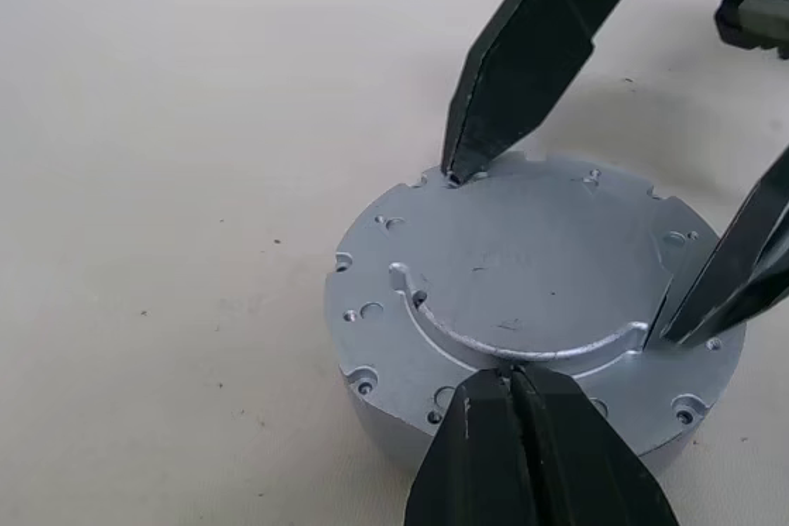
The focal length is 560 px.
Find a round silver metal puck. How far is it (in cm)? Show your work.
Pixel: (544, 263)
Opposite edges: (326, 317), (662, 299)
Size in the image = √((662 - 326)² + (317 - 299)²) = 336 px
Actual size ≈ 6.9 cm
Distance = focal length · actual size / size in the image = 560 · 6.9 / 336 = 11.5 cm
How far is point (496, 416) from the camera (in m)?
0.078
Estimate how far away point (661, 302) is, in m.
0.112
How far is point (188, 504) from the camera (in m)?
0.117
